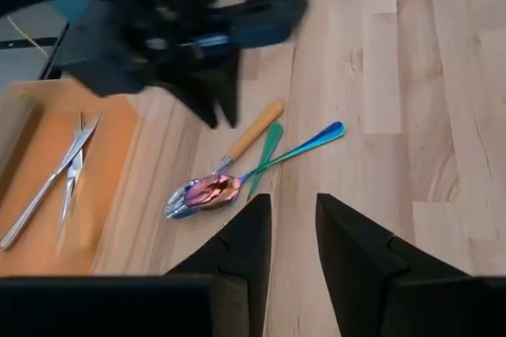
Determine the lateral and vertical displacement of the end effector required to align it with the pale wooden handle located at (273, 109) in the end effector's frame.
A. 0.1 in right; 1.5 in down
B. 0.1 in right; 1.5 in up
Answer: A.
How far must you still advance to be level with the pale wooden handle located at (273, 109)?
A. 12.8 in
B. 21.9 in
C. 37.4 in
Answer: A.
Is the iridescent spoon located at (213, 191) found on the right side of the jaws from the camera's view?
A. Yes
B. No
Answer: B.
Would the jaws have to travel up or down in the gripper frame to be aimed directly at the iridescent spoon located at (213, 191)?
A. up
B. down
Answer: B.
